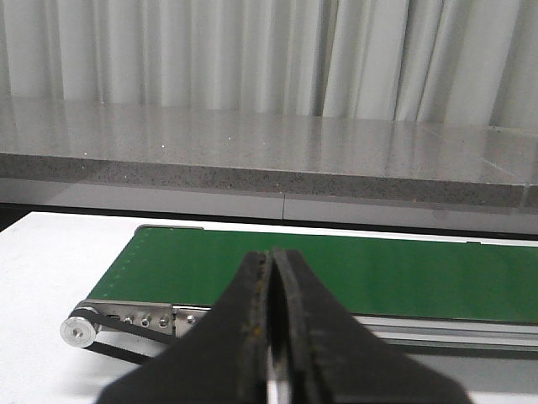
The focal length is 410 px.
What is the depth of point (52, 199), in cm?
68.2
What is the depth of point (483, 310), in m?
0.36
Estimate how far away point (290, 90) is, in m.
1.12
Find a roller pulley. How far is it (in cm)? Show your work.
Location: (78, 330)
Edge pixels: (61, 324), (94, 340)
Apparent size = sqrt((94 - 61)^2 + (340 - 324)^2) = 37 px
Physical size ≈ 2.8 cm
Distance from the camera = focal length * physical size / apparent size = 410 * 2.8 / 37 = 31.0 cm
